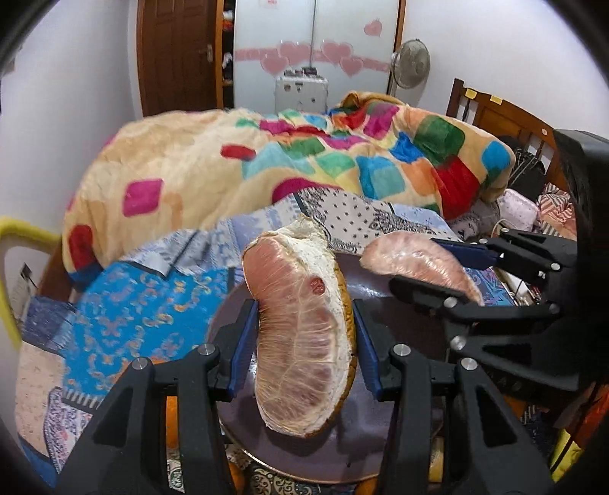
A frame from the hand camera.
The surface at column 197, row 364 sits 6.5 centimetres from the camera.
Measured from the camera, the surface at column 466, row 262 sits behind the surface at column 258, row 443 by 3.5 centimetres.
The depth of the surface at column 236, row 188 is 40.4 centimetres.
